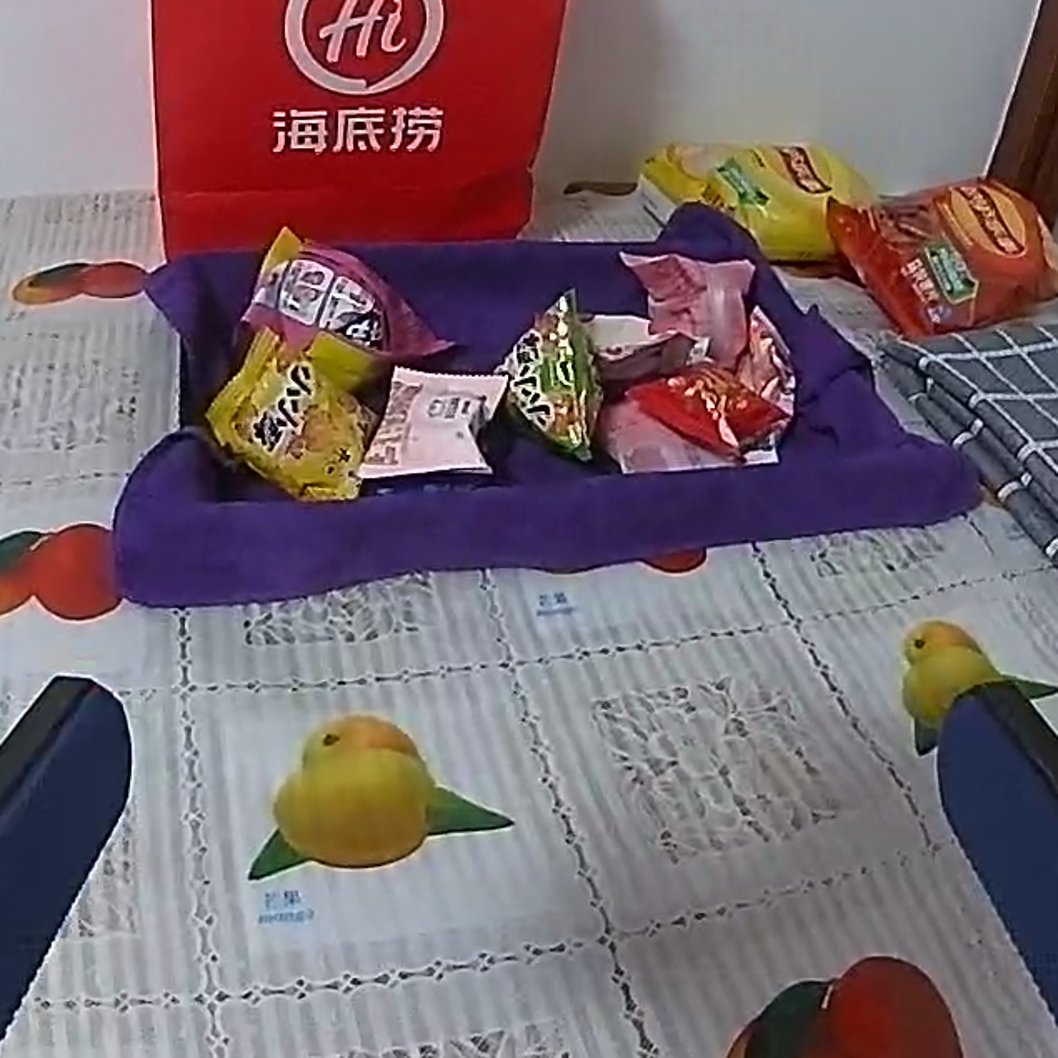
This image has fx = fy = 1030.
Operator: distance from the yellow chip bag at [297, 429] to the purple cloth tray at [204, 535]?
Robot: Roughly 62 mm in a straight line.
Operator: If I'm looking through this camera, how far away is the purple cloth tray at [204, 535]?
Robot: 369 mm.
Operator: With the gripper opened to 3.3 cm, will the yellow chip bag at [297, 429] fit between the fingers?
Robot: No
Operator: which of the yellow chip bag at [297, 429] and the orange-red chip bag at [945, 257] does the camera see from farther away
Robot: I think the orange-red chip bag.
